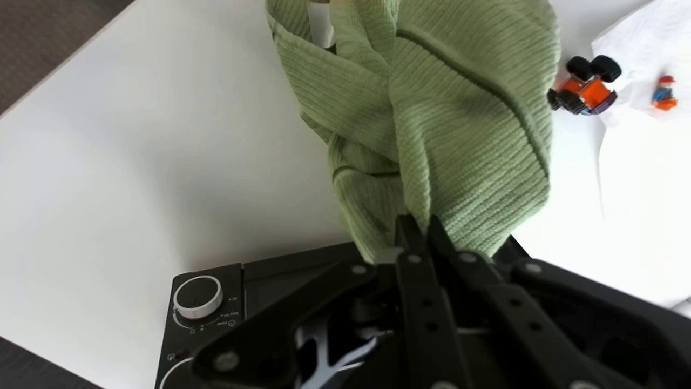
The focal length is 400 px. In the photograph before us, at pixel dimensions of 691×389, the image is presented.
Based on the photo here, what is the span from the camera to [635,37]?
415 mm

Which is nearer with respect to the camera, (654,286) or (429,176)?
(429,176)

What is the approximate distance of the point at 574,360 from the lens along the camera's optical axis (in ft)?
0.248

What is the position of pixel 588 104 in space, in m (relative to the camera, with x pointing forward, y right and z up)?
(0.386, 0.234, 0.090)

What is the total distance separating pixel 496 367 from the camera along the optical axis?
0.085 metres

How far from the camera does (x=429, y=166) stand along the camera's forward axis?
167mm

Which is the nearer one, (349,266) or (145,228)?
(349,266)

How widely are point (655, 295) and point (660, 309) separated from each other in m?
0.709

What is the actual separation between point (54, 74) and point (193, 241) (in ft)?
0.639

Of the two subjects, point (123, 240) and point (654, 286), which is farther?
point (654, 286)

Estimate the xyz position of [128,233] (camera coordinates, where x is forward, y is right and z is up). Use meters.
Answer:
(0.407, -0.225, -0.038)

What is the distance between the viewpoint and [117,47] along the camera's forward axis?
1.072 ft

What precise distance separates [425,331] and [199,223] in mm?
374

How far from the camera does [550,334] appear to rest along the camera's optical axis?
8.6 cm

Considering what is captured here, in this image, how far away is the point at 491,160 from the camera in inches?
6.36

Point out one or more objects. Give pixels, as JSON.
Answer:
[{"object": "towel", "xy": [463, 118]}]

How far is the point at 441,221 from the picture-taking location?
0.526 ft

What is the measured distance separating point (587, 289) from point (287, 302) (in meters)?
0.082
